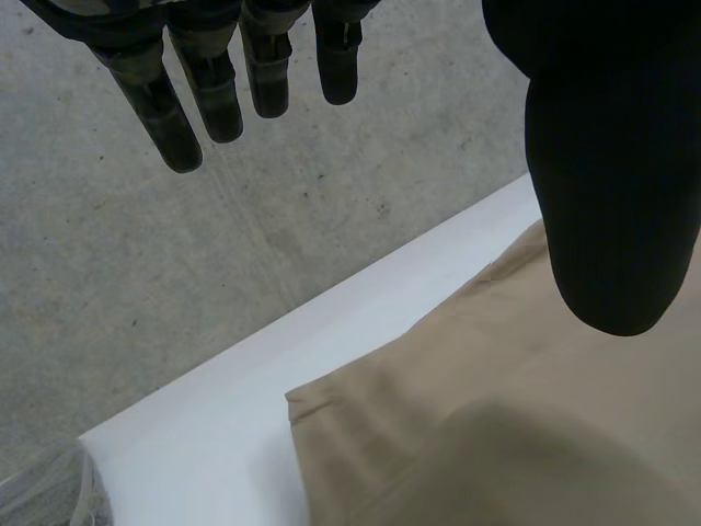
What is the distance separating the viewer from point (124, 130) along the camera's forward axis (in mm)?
584

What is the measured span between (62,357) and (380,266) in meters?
0.459

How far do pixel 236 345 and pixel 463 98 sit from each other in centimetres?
58.8

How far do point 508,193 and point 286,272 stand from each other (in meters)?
0.406

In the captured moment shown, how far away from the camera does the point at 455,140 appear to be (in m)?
0.780

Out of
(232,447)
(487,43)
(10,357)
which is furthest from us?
(487,43)

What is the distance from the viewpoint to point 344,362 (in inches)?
15.43

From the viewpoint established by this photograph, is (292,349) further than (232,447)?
Yes

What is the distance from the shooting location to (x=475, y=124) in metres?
0.796

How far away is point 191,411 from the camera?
1.508 feet

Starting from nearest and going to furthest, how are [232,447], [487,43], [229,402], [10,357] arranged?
[232,447] → [229,402] → [10,357] → [487,43]

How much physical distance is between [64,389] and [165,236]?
9.60 inches

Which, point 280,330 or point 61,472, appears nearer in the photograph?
point 61,472

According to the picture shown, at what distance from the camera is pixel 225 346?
64.5 centimetres

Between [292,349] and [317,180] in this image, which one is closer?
[292,349]

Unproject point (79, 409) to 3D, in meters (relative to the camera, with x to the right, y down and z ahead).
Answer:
(-0.369, 0.194, 0.578)

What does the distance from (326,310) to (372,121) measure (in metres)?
0.339

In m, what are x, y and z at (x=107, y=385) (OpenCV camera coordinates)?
(-0.337, 0.164, 0.589)

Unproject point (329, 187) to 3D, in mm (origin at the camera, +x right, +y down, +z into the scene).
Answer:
(-36, -127, 696)

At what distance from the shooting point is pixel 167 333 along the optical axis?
61.5 centimetres

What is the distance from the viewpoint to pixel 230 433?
367mm

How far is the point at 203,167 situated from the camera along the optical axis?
622mm

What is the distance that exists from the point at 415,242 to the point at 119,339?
1.533 feet
